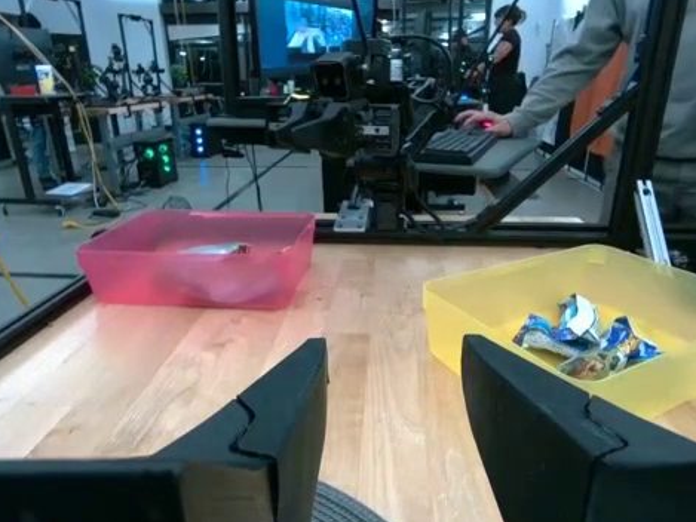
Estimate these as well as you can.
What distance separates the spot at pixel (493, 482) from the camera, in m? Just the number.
0.089

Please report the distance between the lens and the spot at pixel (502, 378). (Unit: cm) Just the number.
8.3

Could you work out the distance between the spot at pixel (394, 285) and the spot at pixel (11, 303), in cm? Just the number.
272.0

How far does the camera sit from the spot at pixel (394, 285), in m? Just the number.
0.626

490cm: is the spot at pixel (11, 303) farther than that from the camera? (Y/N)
N

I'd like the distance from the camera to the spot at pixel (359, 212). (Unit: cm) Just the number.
84.1

